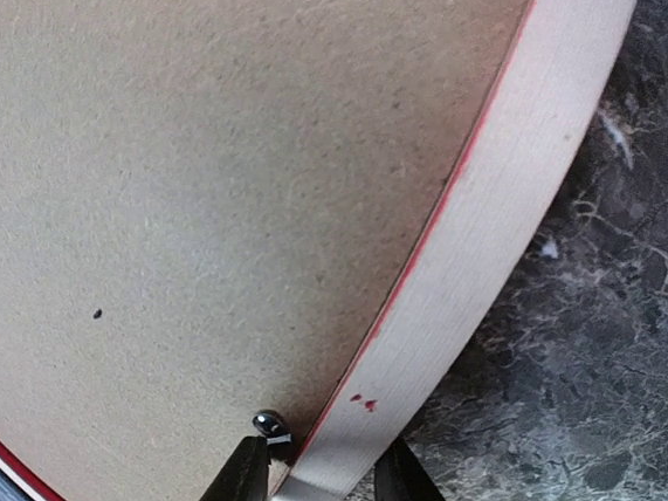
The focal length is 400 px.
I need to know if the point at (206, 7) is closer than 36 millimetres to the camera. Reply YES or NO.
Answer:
NO
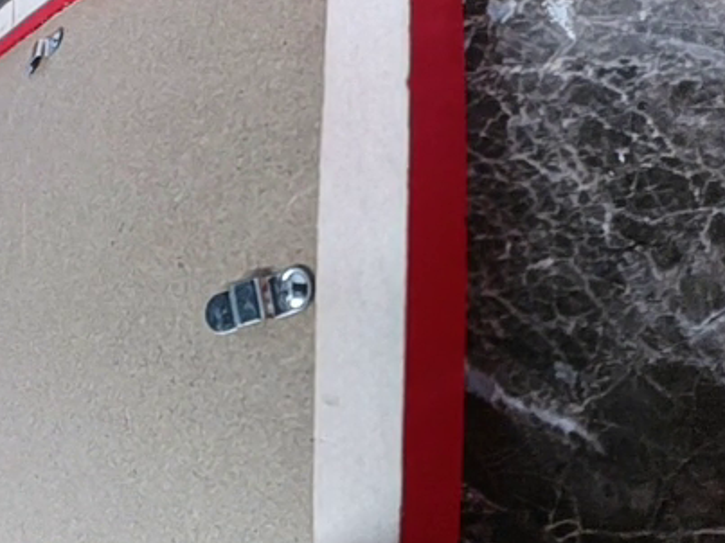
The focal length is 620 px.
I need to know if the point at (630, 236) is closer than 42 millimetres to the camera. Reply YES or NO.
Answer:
NO
